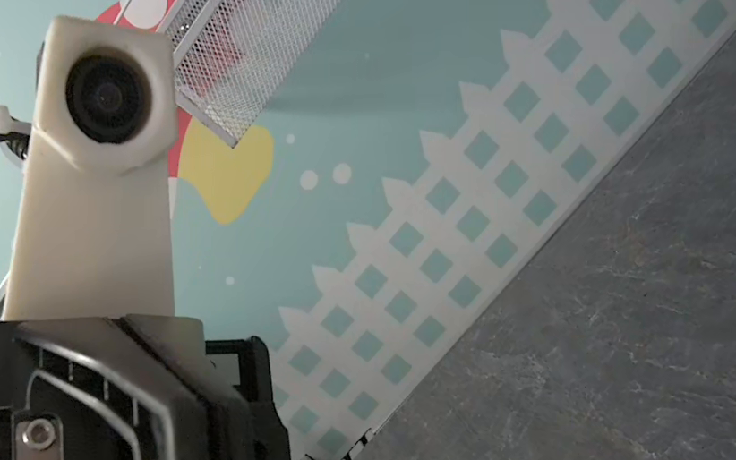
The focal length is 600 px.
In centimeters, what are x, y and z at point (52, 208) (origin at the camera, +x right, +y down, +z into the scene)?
(-8.2, -0.6, 14.6)

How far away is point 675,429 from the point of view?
448mm

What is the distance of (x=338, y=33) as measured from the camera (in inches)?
26.05

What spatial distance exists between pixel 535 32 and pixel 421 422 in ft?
1.32

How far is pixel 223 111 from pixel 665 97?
515 millimetres

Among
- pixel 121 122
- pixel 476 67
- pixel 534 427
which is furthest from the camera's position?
pixel 476 67

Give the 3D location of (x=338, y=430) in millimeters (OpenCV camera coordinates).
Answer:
(-39, 243, 764)

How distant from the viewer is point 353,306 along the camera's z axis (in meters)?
0.73

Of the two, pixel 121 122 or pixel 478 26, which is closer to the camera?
pixel 121 122

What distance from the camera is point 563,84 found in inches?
29.15

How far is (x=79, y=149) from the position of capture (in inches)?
5.51

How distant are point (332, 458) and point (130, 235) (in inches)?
26.69

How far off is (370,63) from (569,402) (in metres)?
0.37

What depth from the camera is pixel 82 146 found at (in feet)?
0.46

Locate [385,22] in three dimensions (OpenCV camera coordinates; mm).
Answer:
(9, -196, 673)

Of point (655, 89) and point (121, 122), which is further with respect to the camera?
point (655, 89)

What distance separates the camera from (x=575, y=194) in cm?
77.4

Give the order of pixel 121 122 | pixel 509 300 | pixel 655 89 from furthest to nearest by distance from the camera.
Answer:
pixel 655 89 → pixel 509 300 → pixel 121 122

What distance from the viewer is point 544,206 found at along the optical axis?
2.517ft

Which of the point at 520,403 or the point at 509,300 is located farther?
the point at 509,300

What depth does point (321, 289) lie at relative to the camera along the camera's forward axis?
2.350 ft

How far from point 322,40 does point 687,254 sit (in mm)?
375

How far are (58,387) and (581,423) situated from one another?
462 millimetres
